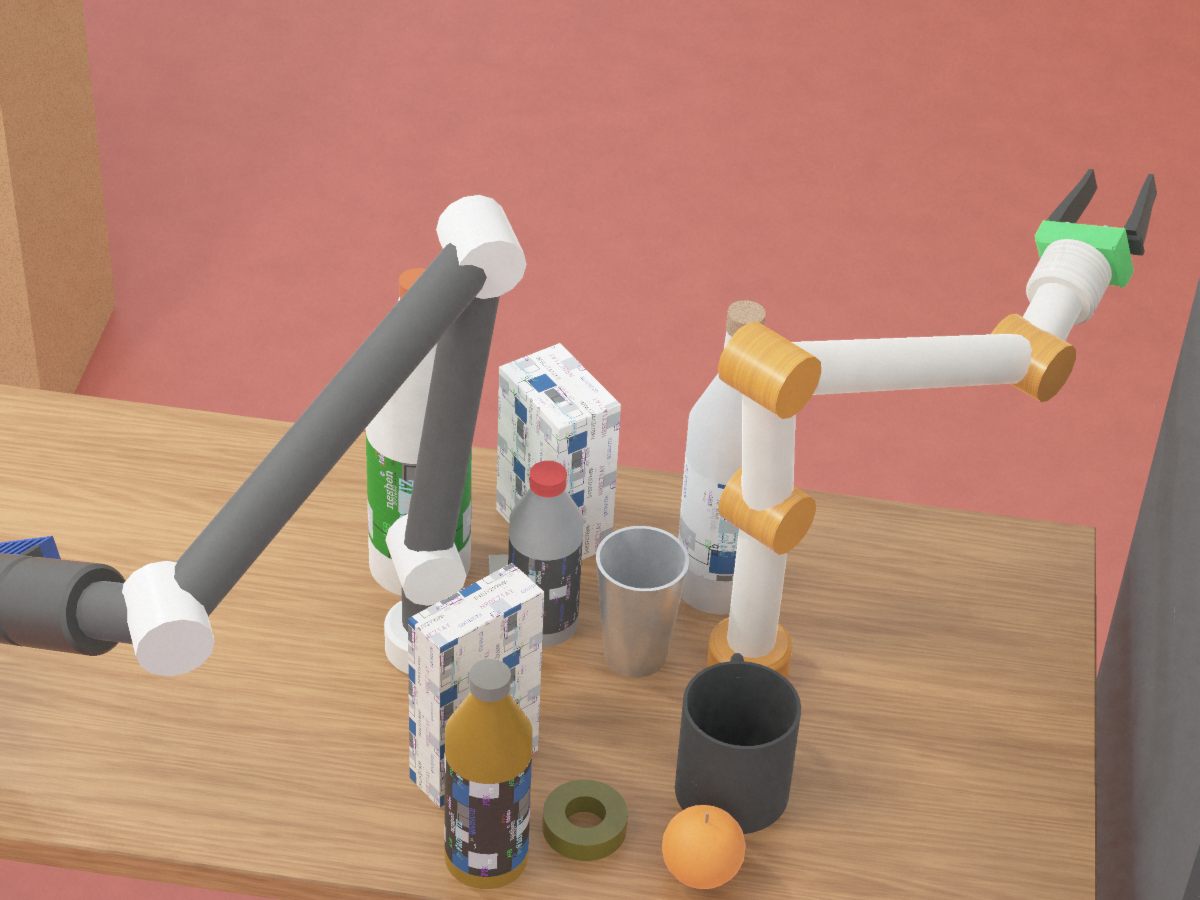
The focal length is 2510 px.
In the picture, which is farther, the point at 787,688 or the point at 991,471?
the point at 991,471

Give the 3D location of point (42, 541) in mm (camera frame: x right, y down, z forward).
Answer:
(-412, 68, 1851)

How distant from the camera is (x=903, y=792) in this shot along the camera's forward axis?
2.007 metres

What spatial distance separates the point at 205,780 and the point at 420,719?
0.623 ft

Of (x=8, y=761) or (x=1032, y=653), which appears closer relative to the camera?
(x=8, y=761)

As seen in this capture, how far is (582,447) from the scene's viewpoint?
209.5cm

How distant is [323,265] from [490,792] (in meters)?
2.061

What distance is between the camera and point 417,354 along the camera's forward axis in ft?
5.839

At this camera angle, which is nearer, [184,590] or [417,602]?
[184,590]

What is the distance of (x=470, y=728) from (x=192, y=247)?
2.136 m

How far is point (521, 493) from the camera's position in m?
2.173

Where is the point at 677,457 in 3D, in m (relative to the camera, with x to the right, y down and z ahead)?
(0.109, 0.011, 3.513)

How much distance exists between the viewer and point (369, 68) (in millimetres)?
4207

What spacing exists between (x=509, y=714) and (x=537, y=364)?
1.327 ft

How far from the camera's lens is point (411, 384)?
1.989m

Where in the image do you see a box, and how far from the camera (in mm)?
[450,656], 1867 mm

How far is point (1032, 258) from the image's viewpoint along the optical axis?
3.893 metres

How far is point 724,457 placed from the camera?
2027 mm
